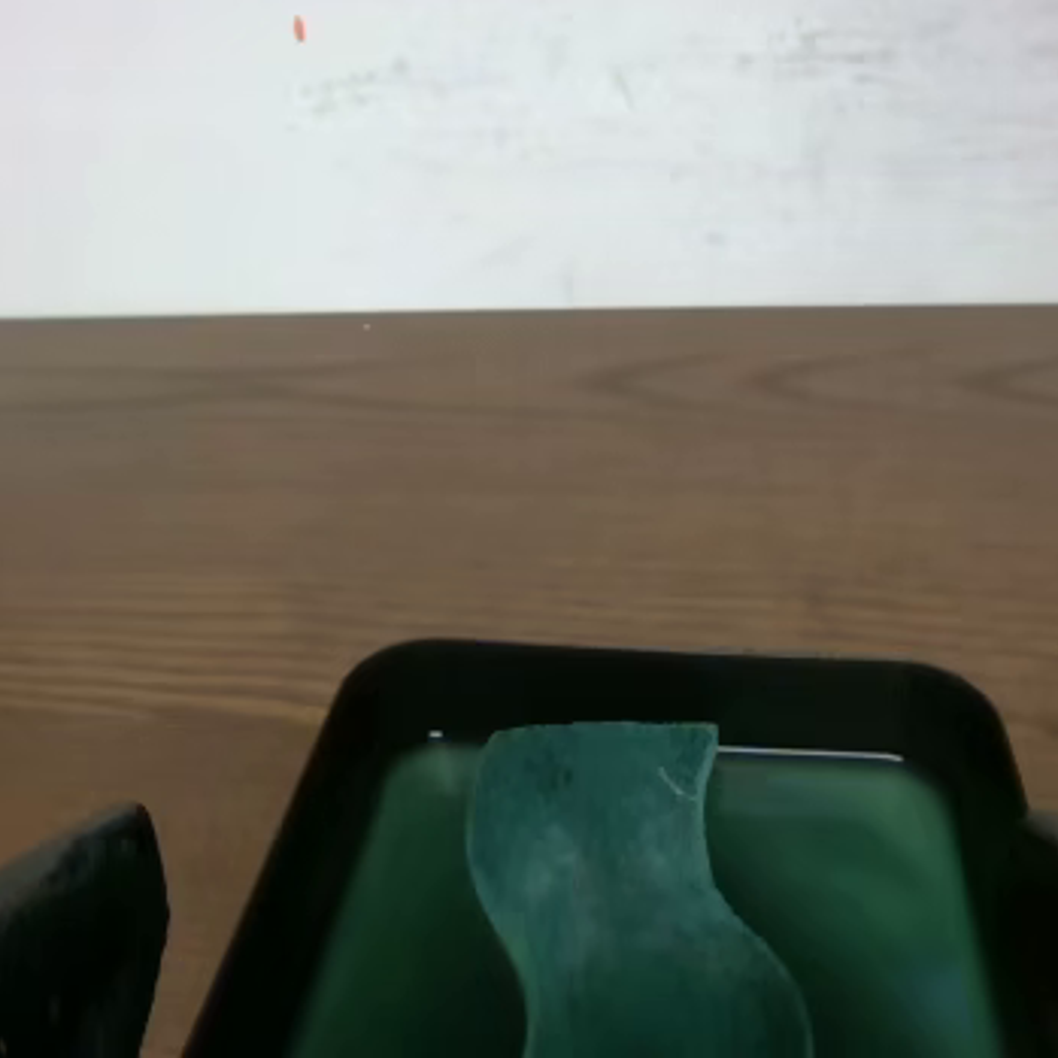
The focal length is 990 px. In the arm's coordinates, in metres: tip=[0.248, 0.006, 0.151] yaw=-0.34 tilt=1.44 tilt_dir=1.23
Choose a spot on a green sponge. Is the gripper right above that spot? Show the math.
Green sponge: at (650, 977)
Spot straight below the gripper: below the picture
Offset right in the picture: about 0.012 m
Offset up in the picture: about 0.068 m
Picture right, in the arm's axes = (cos(yaw), sin(yaw)) = (cos(-0.34), sin(-0.34)) = (0.943, -0.333)
Picture up, in the arm's axes = (-sin(yaw), cos(yaw)) = (0.333, 0.943)
Move = offset right * picture right + offset up * picture up = 0.012 * (0.943, -0.333) + 0.068 * (0.333, 0.943) = (0.034, 0.060) m
Target = tip + move = (0.248, 0.006) + (0.034, 0.060) = (0.282, 0.066) m
Distance to move = sqrt(0.034^2 + 0.060^2) = 0.069 m
Lined up (within 0.02 m)? 0.069 >= 0.02, so no
